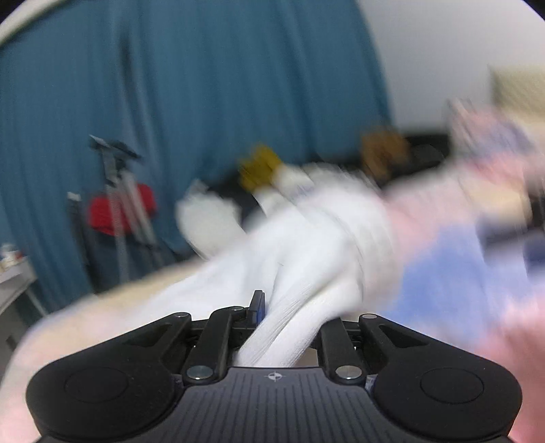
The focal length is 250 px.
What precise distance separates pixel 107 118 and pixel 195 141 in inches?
22.50

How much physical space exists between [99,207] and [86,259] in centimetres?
33.6

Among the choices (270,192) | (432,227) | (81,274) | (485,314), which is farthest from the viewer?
(81,274)

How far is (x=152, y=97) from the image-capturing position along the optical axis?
3.739ft

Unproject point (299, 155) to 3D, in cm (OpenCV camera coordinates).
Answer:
(15.5, -50.0, 149.6)

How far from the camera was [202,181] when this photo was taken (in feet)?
4.293

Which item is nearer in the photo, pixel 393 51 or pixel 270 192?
pixel 270 192

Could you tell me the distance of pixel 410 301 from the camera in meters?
0.262

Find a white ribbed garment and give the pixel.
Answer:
(316, 259)

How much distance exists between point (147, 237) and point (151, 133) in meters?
0.582

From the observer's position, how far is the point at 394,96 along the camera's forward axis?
1.555 meters

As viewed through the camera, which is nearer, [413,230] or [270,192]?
[413,230]

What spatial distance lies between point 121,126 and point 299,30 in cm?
125.1

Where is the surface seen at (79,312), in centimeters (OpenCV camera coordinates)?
(-39.0, 15.2, 38.0)

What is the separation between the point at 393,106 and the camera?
5.286ft

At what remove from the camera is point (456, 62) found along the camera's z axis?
906 millimetres

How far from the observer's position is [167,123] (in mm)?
1214

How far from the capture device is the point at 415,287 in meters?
0.277
